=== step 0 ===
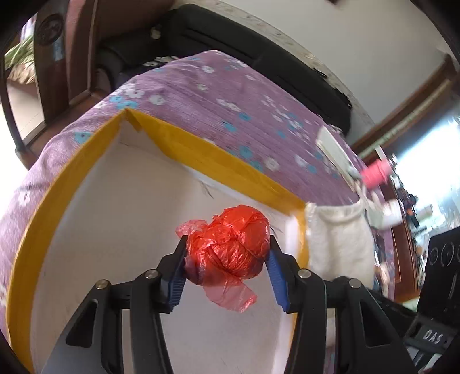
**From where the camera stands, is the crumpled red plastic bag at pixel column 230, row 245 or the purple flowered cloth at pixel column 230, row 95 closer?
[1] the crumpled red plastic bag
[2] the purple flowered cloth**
[1]

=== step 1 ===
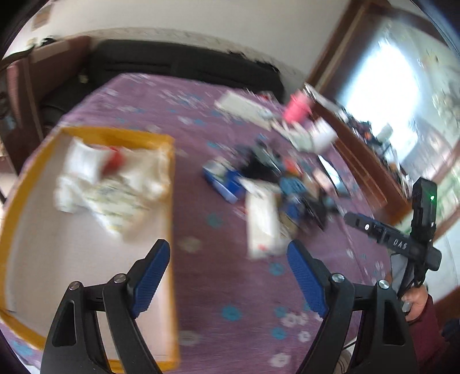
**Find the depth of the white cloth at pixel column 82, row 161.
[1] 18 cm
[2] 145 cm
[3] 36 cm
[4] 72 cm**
[1]

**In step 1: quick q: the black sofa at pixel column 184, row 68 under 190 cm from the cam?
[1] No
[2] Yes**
[2]

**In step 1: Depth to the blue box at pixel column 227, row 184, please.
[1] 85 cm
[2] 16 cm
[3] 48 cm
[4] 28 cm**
[4]

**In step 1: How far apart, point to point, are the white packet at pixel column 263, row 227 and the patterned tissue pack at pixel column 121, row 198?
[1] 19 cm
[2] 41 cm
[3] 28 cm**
[1]

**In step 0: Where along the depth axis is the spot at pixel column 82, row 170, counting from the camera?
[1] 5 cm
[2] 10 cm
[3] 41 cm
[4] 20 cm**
[2]

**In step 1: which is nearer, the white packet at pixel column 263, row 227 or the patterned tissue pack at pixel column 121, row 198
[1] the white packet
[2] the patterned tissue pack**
[2]

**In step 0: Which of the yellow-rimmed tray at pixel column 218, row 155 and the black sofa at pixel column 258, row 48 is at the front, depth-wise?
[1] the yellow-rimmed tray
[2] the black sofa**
[1]

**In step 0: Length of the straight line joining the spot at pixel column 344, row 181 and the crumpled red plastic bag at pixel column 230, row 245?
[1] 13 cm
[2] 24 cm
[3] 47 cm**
[3]

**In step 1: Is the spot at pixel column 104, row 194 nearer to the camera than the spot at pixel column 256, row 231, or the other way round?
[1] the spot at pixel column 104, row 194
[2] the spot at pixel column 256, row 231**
[1]

